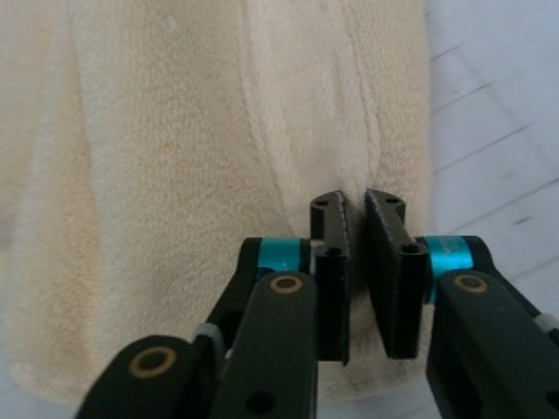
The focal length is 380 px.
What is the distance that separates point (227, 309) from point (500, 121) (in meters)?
0.101

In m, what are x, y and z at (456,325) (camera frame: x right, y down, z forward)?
(0.029, 0.019, 0.060)

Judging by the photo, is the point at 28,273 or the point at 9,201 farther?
the point at 9,201

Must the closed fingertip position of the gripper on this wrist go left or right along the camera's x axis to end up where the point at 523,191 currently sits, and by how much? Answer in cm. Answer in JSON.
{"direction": "right", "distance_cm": 5.2}

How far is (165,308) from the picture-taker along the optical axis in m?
0.112

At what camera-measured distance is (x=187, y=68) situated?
0.410ft

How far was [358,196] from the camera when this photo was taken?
10.1cm

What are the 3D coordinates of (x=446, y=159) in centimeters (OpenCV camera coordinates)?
(5.1, -1.5, 11.1)

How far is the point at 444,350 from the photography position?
0.066 m

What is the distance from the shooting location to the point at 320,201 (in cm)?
9.6

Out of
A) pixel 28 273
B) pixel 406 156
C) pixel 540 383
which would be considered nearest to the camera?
pixel 540 383

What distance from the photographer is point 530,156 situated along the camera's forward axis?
4.22 inches

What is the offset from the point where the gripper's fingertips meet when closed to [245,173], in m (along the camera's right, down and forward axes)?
(-0.029, -0.018, 0.009)

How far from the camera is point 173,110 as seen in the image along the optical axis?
0.122m

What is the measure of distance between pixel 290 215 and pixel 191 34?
69mm

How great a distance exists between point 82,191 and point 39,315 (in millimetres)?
41

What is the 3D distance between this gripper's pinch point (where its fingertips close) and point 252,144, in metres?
0.040

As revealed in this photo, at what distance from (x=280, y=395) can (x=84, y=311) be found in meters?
0.092

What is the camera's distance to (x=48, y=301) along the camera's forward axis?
120mm

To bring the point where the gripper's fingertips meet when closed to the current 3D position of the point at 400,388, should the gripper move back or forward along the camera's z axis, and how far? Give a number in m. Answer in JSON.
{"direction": "back", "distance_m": 0.025}

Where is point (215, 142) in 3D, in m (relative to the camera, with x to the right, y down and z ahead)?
(-0.020, -0.021, 0.122)

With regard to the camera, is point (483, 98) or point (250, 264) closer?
point (250, 264)

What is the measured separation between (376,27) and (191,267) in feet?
0.307

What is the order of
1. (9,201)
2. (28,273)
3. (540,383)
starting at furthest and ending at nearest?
(9,201)
(28,273)
(540,383)

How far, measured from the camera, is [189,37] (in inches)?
4.98
